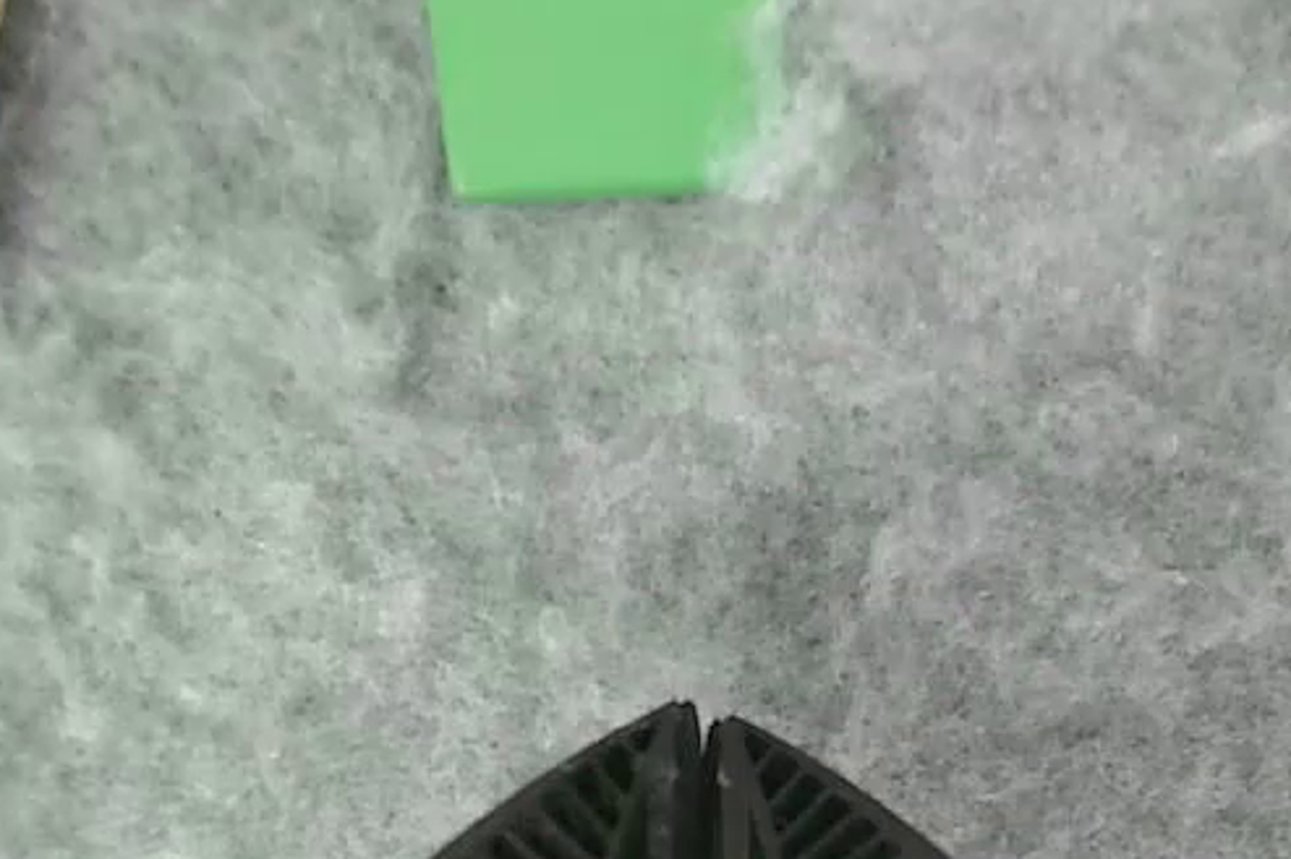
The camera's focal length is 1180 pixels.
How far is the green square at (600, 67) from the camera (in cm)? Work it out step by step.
Real size ~ 3.3 cm
Opposite edges: (435, 67), (772, 67)
Apparent size = 772 - 435 = 337 px
Depth = focal length * real size / apparent size = 1180 * 3.3 / 337 = 11.6 cm
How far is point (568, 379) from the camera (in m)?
0.13
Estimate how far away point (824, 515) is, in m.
0.14
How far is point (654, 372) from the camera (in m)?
0.13
